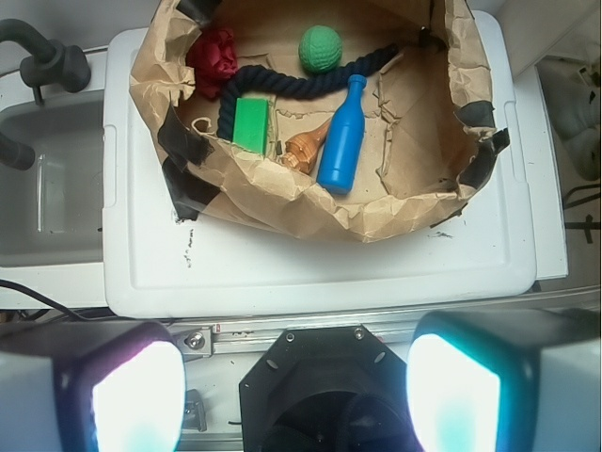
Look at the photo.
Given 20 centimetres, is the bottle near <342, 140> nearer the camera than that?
Nope.

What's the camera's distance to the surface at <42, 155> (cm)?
31.0 centimetres.

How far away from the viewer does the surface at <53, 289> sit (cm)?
29.9 centimetres.

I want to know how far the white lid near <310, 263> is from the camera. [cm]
29.4 centimetres.

